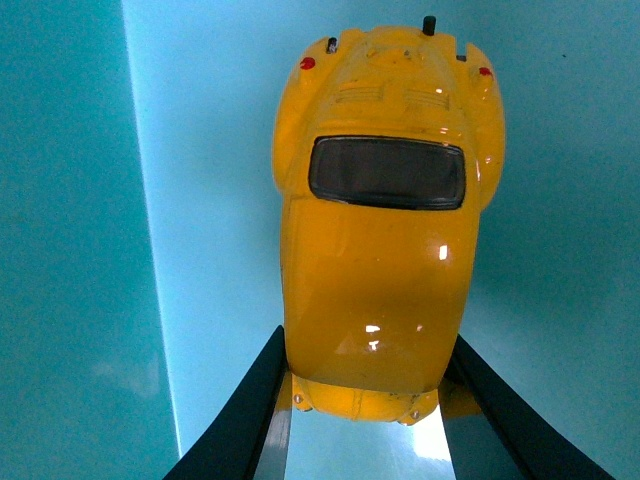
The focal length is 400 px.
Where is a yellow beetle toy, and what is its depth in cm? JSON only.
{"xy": [385, 215], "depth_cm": 6.7}
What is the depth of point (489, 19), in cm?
12.2
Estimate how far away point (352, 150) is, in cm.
6.8
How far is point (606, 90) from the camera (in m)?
0.118
